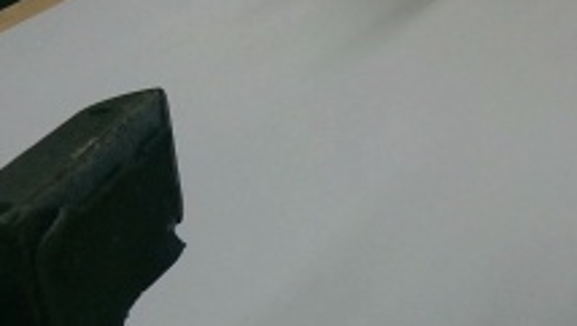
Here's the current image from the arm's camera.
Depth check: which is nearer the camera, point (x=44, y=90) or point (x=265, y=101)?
point (x=265, y=101)
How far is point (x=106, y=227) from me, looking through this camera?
83mm
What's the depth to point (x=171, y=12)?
367mm
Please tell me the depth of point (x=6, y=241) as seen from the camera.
70mm
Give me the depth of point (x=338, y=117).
244mm
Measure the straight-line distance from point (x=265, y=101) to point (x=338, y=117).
40mm
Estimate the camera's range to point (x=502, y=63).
237mm
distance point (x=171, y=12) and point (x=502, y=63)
212mm
